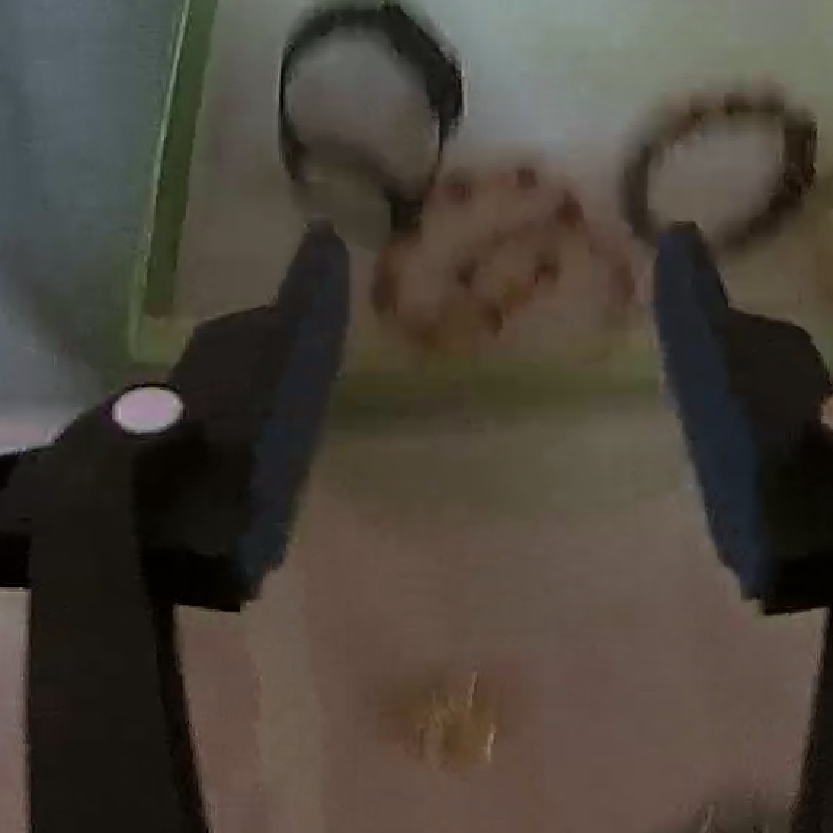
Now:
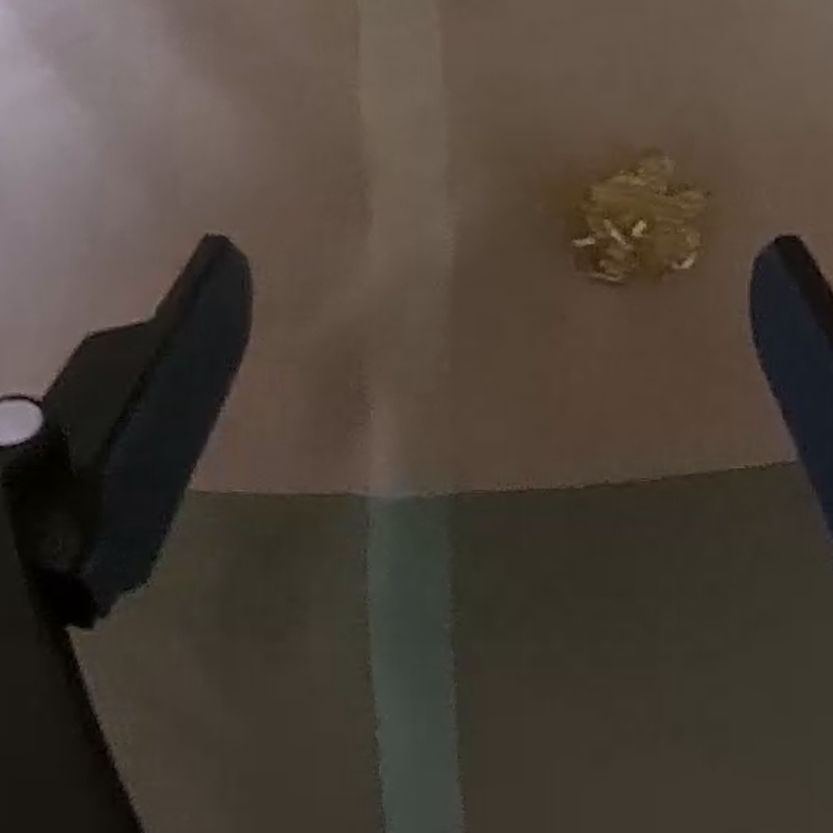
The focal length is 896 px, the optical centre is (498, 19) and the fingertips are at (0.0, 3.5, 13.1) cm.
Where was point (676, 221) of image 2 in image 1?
[478, 728]
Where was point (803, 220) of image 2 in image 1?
[578, 715]
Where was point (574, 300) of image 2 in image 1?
[411, 770]
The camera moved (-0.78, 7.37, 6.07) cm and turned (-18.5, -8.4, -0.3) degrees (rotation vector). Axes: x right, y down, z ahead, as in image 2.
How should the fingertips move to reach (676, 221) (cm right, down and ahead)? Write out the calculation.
In image 1: (478, 728)
Lens distortion: too large to triangulate
Depth by eye: about 14.2 cm
Right of the camera = (x - centre x) * depth / focal length = (676 - 498) * 14.2 / 896 = 2.8 cm
Down from the camera = (y - centre y) * depth / focal length = (221 - 19) * 14.2 / 896 = 3.2 cm
Offset = (right, down, depth) - fingertips = (2.8, 3.2, 14.2) - (0.0, 3.5, 13.1) = (2.8, -0.3, 1.1) cm
Is that point where the fingertips would close? maybe
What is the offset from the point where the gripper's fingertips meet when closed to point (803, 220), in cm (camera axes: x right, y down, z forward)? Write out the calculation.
In image 1: (578, 715)
Lens distortion: too large to triangulate
Depth by eye: about 15.3 cm
Right of the camera: about 5.5 cm
Down from the camera: about 3.6 cm
Offset = (right, down, depth) - fingertips = (5.5, 3.6, 15.3) - (0.0, 3.5, 13.1) = (5.5, 0.1, 2.2) cm
Is that point where the fingertips would close? no
